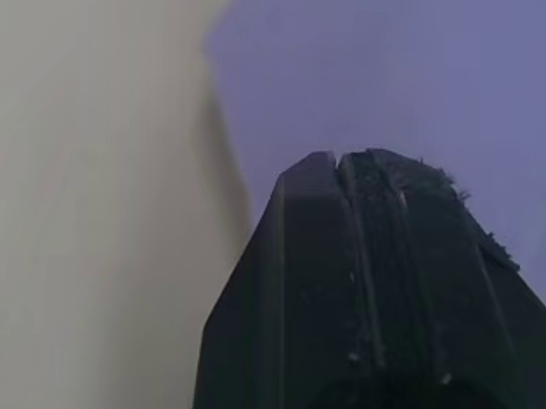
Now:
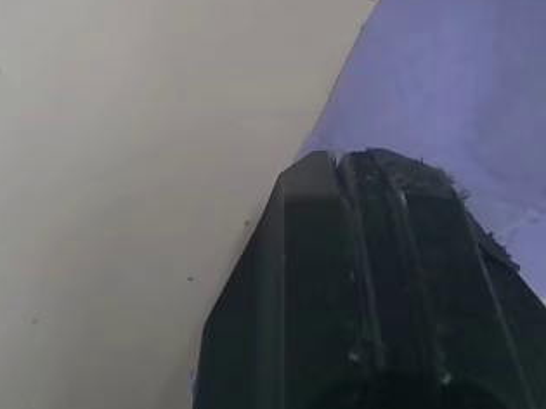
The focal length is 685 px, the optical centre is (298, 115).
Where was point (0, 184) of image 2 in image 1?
[208, 234]
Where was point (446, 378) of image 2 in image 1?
on the gripper
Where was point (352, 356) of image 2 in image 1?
on the gripper
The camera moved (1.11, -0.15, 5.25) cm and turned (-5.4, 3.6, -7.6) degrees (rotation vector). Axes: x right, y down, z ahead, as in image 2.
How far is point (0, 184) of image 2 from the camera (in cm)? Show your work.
In image 1: (208, 234)
Lens distortion: small
Corrected for the turn = (208, 234) rotated by (5.4, -3.6, 7.6) degrees = (154, 154)
Shift in x = 154 - 0 = 154 px
Pixels from centre = 154 - 298 = -144 px
Depth = (focal length × move right - pixels from centre × move ahead) / shift = (685 × 1.11 - (-144) × 5.25) / 154 = (760.35 - (-756)) / 154 = 1516.35 / 154 = 9.8 cm
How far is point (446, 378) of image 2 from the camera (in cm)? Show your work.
In image 1: it moves with the camera, so can't triangulate
Depth by eye ≈ 5.5 cm
